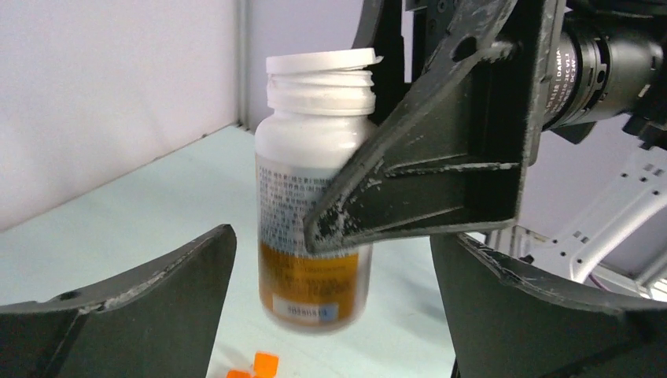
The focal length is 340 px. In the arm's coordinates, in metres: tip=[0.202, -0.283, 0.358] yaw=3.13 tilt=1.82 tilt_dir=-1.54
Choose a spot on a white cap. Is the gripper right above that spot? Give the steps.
White cap: pixel (346, 59)
Going straight down, the gripper lands at: (332, 232)
Error right in the picture ~ -0.006 m, after correcting for the viewing angle (in raw pixels, the point is right of the landing spot)
Error up in the picture ~ 0.004 m
Picture right, in the arm's axes = (cos(yaw), sin(yaw)) = (cos(3.13), sin(3.13)) = (-1.000, 0.012)
Picture up, in the arm's axes = (-sin(yaw), cos(yaw)) = (-0.012, -1.000)
Move = error right * picture right + error up * picture up = -0.006 * (-1.000, 0.012) + 0.004 * (-0.012, -1.000) = (0.006, -0.004) m
New position = tip + move = (0.202, -0.283) + (0.006, -0.004) = (0.208, -0.287) m
Distance to move = sqrt(0.006**2 + (-0.004)**2) = 0.007 m
Lined up (within 0.02 m)? 0.007 < 0.02, so yes
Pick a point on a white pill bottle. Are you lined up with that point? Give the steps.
White pill bottle: pixel (313, 287)
Going straight down, the gripper lands at: (332, 232)
Error right in the picture ~ -0.007 m
Error up in the picture ~ -0.030 m
Picture right, in the arm's axes = (cos(yaw), sin(yaw)) = (cos(3.13), sin(3.13)) = (-1.000, 0.012)
Picture up, in the arm's axes = (-sin(yaw), cos(yaw)) = (-0.012, -1.000)
Move = error right * picture right + error up * picture up = -0.007 * (-1.000, 0.012) + (-0.030) * (-0.012, -1.000) = (0.007, 0.030) m
New position = tip + move = (0.202, -0.283) + (0.007, 0.030) = (0.209, -0.253) m
Distance to move = sqrt(0.007**2 + 0.030**2) = 0.031 m
Lined up (within 0.02 m)? 0.031 >= 0.02, so no
